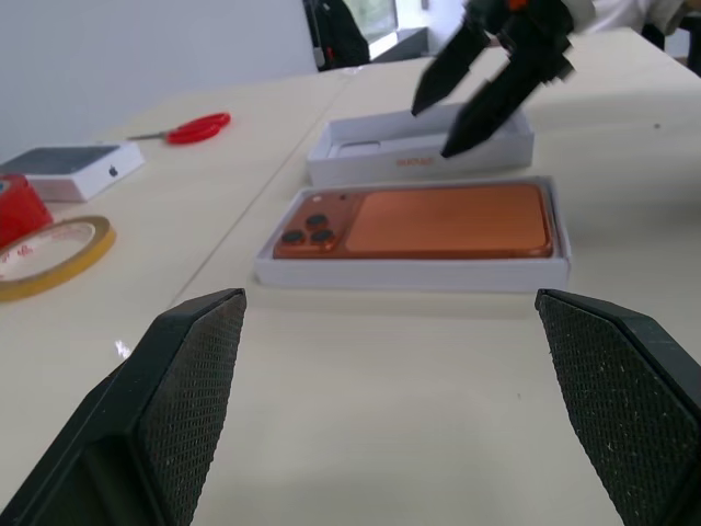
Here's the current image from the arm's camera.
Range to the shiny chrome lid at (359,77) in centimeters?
Not in this picture
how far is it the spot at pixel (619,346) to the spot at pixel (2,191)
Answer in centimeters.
48.1 centimeters
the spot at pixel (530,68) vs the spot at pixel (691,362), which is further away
The spot at pixel (530,68)
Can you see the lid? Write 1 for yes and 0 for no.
1
